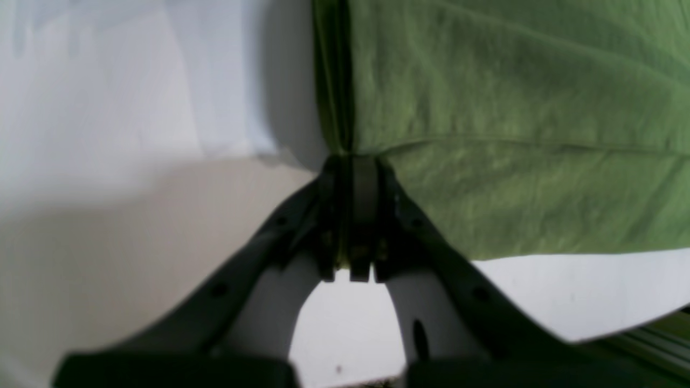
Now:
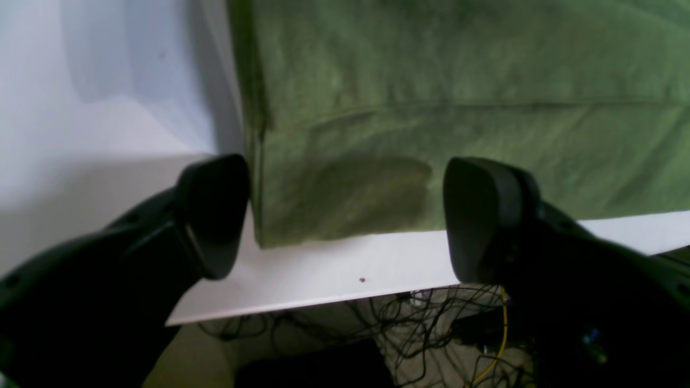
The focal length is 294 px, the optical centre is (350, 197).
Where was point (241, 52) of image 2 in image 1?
moved
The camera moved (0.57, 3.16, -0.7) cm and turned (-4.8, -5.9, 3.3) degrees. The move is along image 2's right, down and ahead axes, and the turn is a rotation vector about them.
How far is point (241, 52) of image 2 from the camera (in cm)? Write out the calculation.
In image 1: it moved, so can't triangulate
Depth ≈ 10.4 cm
